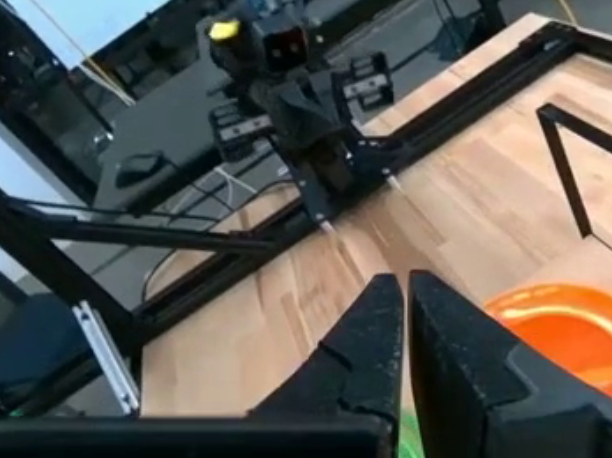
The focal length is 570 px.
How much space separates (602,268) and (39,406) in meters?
0.758

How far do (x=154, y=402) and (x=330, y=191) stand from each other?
34.6cm

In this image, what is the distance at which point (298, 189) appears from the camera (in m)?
0.843

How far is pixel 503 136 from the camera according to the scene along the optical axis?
71.0 cm

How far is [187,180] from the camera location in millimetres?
1112

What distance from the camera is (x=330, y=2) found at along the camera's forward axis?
104.4 centimetres

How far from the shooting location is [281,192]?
919 millimetres

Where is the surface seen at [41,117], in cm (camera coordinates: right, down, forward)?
(-153.3, -65.7, 342.6)

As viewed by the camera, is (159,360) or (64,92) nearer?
(159,360)

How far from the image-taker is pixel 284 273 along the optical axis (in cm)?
76.0

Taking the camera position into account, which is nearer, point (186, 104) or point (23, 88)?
point (186, 104)

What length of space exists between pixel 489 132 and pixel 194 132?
0.646 meters

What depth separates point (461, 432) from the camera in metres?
0.069

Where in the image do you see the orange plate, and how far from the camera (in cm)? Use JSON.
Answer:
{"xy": [584, 330], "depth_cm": 40.6}

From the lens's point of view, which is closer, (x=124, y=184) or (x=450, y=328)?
(x=450, y=328)

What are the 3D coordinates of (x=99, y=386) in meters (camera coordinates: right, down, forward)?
(-0.277, 0.212, 0.810)

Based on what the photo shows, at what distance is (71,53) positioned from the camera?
3.306 meters

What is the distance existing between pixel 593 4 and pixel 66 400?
2.870m
